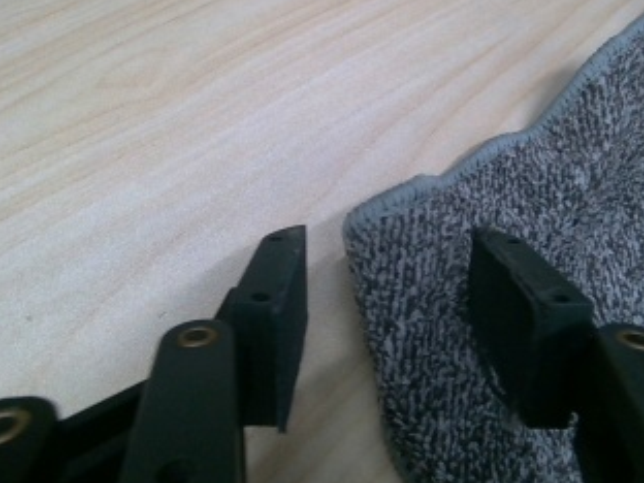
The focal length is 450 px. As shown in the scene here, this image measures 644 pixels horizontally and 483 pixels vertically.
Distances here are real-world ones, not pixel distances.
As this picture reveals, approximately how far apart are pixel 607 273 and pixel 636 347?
0.141 ft

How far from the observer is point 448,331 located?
0.296ft

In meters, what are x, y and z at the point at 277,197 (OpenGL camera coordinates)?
(-0.012, 0.012, -0.122)

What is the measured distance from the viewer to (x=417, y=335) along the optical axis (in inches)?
3.50

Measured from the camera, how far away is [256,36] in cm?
14.1

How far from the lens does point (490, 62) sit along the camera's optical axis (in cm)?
14.5

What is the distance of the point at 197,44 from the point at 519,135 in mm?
98

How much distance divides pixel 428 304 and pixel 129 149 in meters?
0.089

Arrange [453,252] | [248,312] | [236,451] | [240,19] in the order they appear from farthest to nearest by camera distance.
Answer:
[240,19] → [453,252] → [248,312] → [236,451]

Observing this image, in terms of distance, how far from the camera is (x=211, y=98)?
0.431 feet

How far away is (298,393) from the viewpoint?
0.105 m

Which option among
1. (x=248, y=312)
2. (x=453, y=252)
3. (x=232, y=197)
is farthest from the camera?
(x=232, y=197)

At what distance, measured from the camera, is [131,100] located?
0.423 ft

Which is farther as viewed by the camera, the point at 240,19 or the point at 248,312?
the point at 240,19

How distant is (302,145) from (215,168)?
0.082 feet

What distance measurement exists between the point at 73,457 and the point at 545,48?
171mm

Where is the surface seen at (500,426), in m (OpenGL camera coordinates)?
(0.035, -0.036, -0.084)

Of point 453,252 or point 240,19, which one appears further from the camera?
point 240,19

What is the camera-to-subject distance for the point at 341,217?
12.1 centimetres

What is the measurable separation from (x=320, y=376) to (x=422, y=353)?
0.029m

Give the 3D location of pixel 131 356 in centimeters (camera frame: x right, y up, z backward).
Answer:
(-4.4, -2.6, -10.6)

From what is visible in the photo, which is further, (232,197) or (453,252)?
(232,197)

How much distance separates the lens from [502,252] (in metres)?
0.082
